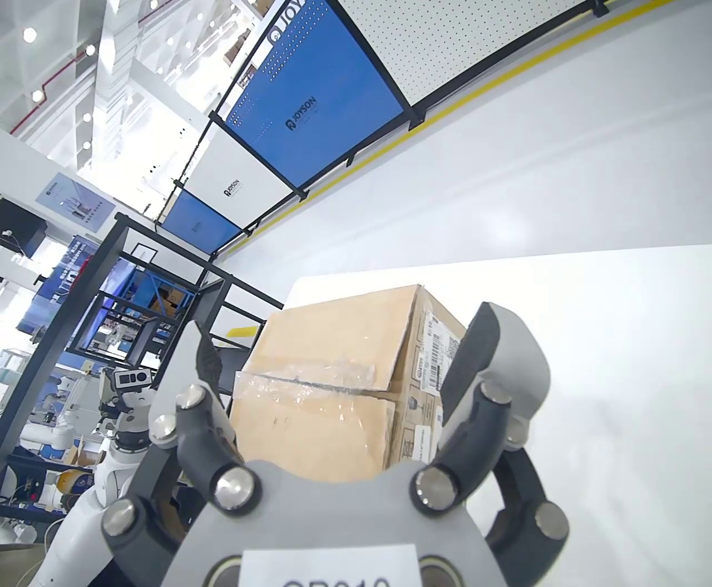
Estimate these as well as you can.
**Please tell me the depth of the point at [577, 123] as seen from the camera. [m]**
Approximately 1.088m.

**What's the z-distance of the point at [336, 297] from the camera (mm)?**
Approximately 665mm.

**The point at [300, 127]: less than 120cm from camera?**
No.

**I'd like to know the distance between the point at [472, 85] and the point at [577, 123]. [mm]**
Approximately 1010mm.

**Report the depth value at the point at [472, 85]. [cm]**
Approximately 179.0cm.

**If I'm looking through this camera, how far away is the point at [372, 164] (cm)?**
Approximately 230.0cm.

